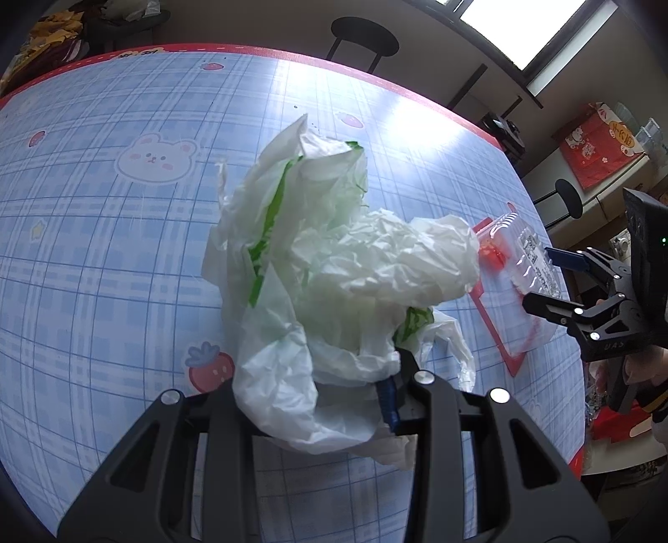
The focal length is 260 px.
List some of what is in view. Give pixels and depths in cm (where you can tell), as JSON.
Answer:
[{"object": "blue plaid tablecloth", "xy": [104, 250]}, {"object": "tray", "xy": [505, 292], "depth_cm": 21.9}]

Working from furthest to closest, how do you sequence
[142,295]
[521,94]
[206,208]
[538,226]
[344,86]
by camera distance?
1. [521,94]
2. [538,226]
3. [344,86]
4. [206,208]
5. [142,295]

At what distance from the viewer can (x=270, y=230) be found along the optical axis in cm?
7.4

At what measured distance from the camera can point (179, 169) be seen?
143 millimetres

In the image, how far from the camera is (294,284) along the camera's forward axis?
0.08 meters

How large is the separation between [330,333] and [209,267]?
5.7cm

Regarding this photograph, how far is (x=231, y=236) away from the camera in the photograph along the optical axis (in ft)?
0.26

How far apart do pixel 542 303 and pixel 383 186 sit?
0.16 metres

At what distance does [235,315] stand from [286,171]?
5.0 cm

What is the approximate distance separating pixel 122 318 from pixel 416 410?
13.9 cm

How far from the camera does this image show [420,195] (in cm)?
22.2

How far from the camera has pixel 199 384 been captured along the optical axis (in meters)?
0.10

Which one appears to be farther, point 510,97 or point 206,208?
point 510,97

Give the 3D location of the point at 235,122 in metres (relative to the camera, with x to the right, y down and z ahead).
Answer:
(-0.083, -0.122, 0.179)

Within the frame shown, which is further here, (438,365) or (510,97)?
(510,97)

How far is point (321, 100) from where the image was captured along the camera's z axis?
236 millimetres

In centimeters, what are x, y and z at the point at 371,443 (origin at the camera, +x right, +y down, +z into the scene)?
(1.6, 7.4, 8.9)

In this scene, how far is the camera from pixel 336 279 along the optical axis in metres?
0.08
